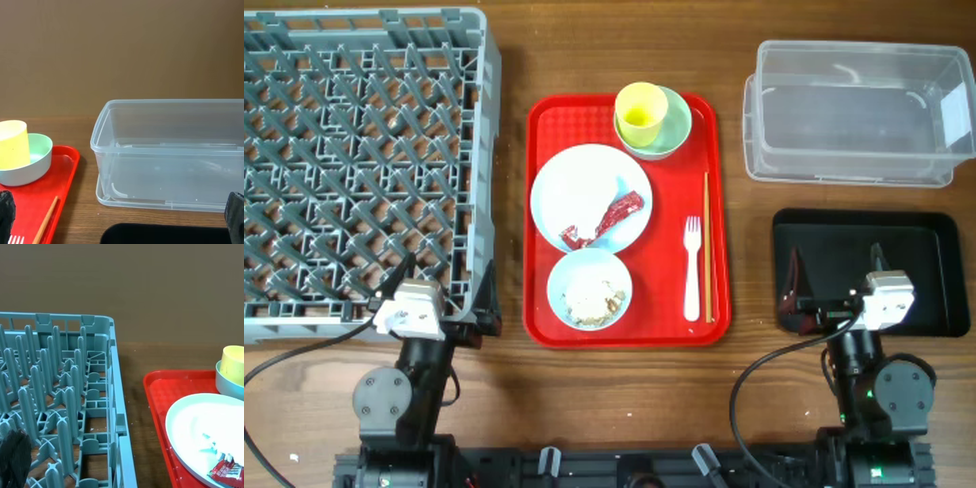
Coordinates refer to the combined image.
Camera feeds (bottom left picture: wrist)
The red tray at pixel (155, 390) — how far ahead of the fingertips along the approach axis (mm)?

294 mm.

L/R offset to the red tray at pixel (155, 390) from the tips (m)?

0.031 m right.

